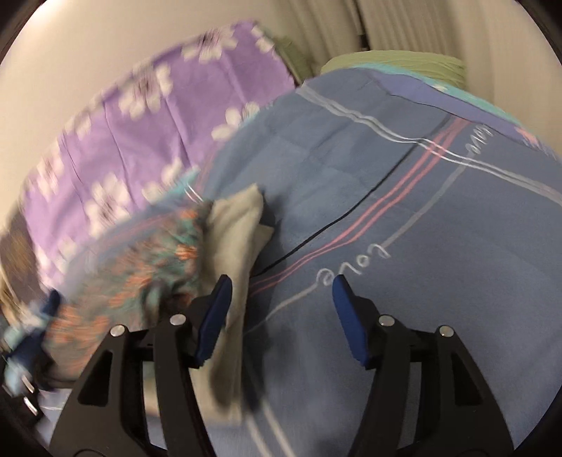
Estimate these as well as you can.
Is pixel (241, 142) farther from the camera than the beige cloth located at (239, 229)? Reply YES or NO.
YES

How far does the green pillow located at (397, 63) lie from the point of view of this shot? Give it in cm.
35.2 centimeters

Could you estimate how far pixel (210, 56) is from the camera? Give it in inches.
24.4 inches

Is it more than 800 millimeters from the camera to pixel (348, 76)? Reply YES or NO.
NO

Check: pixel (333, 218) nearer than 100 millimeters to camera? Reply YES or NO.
NO

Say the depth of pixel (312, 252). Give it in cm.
18.4 centimeters

